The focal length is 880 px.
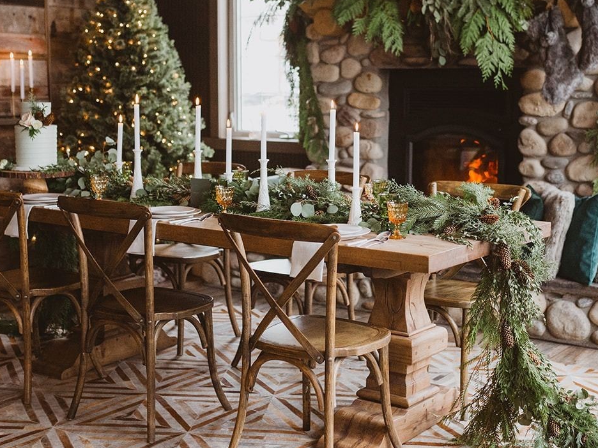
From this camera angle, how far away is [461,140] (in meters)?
5.53

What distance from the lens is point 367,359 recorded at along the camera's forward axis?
3.08 metres

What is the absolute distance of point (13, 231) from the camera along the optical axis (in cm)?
381

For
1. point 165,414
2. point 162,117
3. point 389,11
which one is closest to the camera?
point 165,414

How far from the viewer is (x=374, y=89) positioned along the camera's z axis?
5.64m

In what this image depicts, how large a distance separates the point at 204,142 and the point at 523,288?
14.0 ft

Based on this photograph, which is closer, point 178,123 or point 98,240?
point 98,240

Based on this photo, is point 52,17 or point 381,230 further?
point 52,17

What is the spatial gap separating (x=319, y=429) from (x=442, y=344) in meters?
0.59

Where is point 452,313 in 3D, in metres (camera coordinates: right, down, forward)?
(0.90, 0.52, 5.15)

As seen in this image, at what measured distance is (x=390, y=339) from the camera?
3.28 metres

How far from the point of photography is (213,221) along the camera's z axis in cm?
350

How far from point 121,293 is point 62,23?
3922mm

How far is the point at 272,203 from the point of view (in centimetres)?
367

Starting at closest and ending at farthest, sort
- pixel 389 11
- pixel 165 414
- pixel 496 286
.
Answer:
pixel 496 286
pixel 165 414
pixel 389 11

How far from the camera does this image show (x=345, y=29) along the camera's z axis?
5.65 meters

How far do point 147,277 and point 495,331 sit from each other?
4.19 ft

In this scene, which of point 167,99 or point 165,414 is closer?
point 165,414

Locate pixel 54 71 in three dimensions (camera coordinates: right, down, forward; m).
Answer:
(-1.88, -1.18, 6.79)

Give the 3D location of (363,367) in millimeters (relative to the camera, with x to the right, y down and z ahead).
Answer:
(312, 693, 4282)

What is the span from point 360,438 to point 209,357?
73 centimetres

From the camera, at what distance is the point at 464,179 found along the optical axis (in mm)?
5525

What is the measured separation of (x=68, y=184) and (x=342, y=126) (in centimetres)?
211
